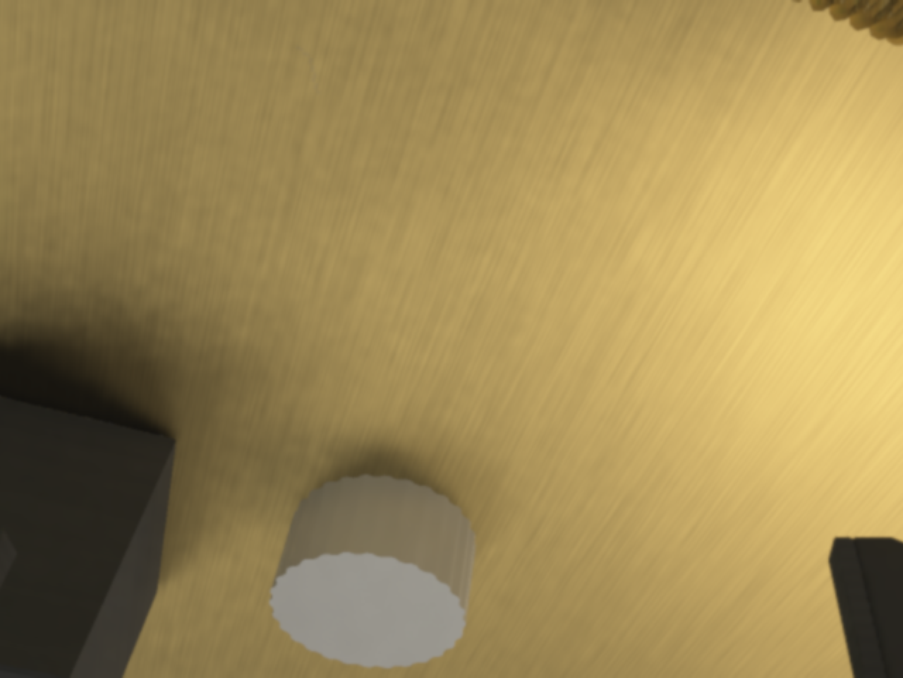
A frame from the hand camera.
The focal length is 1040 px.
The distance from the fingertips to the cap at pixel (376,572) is 6.5 cm.
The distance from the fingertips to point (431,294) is 5.3 cm.
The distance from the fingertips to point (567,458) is 6.8 cm.
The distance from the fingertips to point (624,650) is 11.7 cm.
